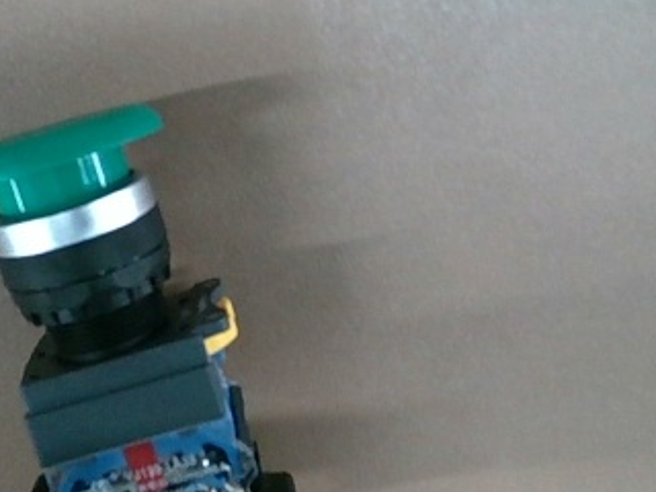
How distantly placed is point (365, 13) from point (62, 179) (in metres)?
0.068

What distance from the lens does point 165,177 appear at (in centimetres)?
15.9

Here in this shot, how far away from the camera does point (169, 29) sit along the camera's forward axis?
0.151m

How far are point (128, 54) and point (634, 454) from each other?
0.140 m

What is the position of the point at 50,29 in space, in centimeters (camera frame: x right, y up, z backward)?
(-5.4, 4.2, -14.8)

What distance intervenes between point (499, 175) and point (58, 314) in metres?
0.091

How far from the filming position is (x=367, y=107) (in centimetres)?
15.9

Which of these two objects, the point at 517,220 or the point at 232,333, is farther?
the point at 517,220

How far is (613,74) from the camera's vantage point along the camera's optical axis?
16.2cm

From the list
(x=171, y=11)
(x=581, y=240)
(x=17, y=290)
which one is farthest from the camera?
(x=581, y=240)

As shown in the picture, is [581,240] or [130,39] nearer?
[130,39]

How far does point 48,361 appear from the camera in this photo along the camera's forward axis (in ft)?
0.434

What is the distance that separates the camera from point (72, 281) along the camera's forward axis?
0.409 feet

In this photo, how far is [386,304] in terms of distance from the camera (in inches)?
6.74

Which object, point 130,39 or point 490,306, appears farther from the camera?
point 490,306

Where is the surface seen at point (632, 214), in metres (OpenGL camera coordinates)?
(0.061, 0.007, -0.171)

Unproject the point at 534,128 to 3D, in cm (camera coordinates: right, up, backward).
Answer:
(4.0, 2.3, -16.3)

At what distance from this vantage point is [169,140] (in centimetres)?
15.7

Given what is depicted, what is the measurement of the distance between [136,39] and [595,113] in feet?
0.300

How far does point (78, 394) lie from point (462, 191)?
0.281 ft

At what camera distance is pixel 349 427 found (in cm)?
17.9

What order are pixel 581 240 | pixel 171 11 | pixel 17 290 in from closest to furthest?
1. pixel 17 290
2. pixel 171 11
3. pixel 581 240
